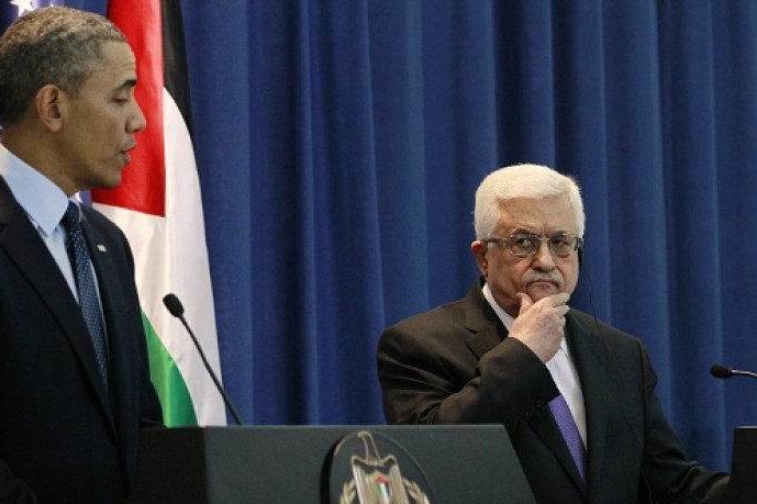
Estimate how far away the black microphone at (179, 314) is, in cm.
453.1
